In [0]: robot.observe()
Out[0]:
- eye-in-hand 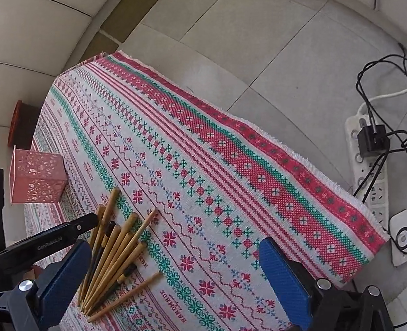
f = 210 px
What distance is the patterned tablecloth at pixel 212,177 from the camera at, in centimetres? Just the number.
16
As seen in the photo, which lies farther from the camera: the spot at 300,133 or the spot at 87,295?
spot at 300,133
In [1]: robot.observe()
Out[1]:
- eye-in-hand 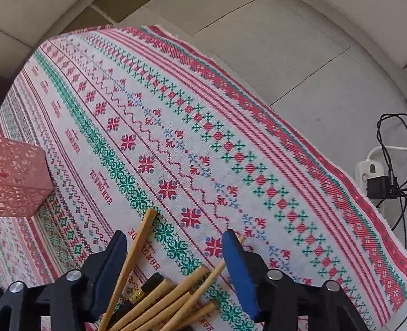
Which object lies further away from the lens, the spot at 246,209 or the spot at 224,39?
spot at 224,39
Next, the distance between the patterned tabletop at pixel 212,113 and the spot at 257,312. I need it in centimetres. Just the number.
14
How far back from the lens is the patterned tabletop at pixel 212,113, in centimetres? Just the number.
16
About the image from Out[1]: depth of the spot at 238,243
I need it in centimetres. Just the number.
10
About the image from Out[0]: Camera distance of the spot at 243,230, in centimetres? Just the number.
15
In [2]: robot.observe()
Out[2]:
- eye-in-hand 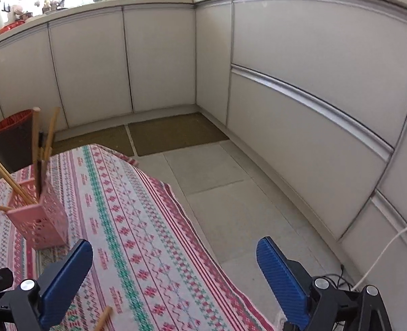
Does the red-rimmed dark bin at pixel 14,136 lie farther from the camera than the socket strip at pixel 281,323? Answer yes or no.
Yes
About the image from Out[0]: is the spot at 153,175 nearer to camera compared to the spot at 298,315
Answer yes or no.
No
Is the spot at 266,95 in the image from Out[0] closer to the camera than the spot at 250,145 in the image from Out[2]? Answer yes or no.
Yes
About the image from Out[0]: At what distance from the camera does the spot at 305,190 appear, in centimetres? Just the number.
14
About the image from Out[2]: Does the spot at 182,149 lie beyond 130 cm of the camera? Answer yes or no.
No
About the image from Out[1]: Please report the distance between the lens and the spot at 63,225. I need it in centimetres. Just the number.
18
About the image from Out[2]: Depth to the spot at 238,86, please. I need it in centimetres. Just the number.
85
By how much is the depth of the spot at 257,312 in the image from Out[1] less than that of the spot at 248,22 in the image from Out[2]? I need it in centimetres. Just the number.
58
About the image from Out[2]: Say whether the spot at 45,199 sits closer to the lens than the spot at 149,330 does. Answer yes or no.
No
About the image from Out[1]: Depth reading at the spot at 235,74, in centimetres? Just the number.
45
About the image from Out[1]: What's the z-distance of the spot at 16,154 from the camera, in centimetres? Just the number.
16
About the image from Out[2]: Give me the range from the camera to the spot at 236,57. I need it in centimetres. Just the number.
80
